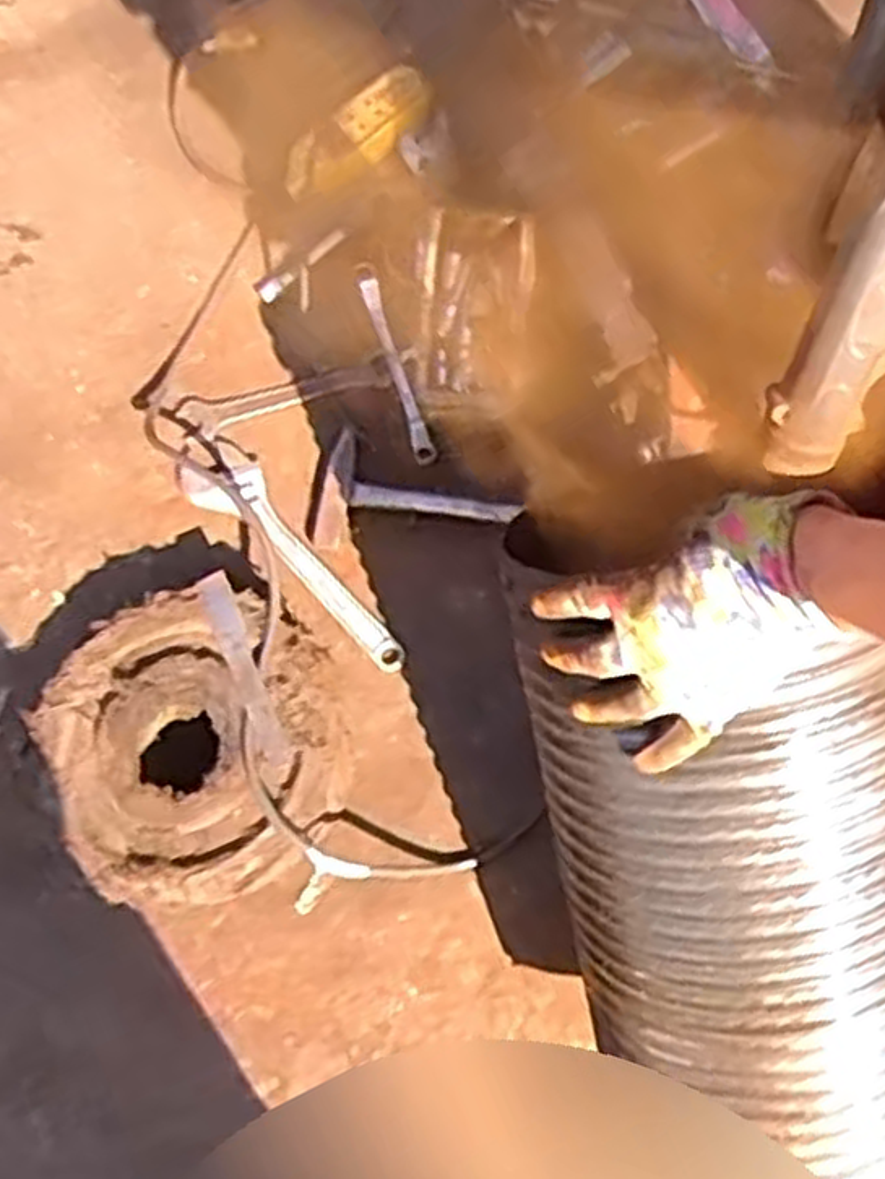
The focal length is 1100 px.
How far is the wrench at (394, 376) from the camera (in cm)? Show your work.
Edge pixels: (361, 267), (429, 464)
Actual span across the line of sight ≈ 21.1 cm
Apparent span = sqrt((429 - 361)^2 + (464 - 267)^2) = 208 px
Distance from the camera = focal length * actual span / apparent span = 1100 * 21.1 / 208 = 111.6 cm
